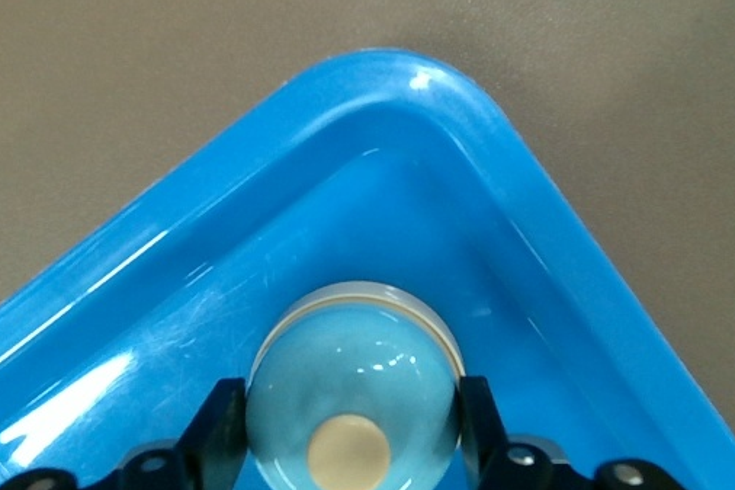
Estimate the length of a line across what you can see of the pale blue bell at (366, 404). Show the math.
Physical size ≈ 5.4 cm
Edge pixels: (248, 396), (455, 410)
Size in the image = sqrt((455 - 248)^2 + (410 - 396)^2) = 207 px
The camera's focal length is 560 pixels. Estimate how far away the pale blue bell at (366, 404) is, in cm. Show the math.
Depth = focal length * physical size / size in the image = 560 * 5.4 / 207 = 14.6 cm
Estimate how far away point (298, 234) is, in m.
0.169
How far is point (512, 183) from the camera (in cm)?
13.9
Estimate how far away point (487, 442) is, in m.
0.121
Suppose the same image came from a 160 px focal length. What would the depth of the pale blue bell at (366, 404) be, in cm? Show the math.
Depth = focal length * physical size / size in the image = 160 * 5.4 / 207 = 4.2 cm
